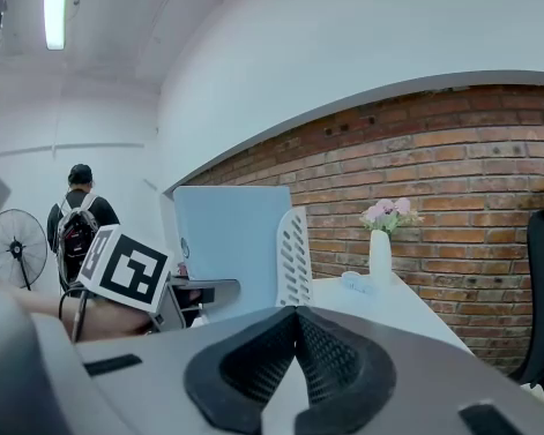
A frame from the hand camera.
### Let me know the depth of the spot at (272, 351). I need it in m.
approx. 0.079 meters

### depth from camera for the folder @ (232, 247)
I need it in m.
approx. 0.263 meters

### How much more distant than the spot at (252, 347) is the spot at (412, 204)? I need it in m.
approx. 0.435 meters

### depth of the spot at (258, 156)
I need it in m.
approx. 1.028 meters

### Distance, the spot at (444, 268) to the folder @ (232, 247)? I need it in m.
approx. 0.709 meters

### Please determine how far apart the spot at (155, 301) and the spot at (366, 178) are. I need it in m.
approx. 0.714 meters

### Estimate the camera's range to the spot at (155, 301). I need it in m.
approx. 0.142 meters

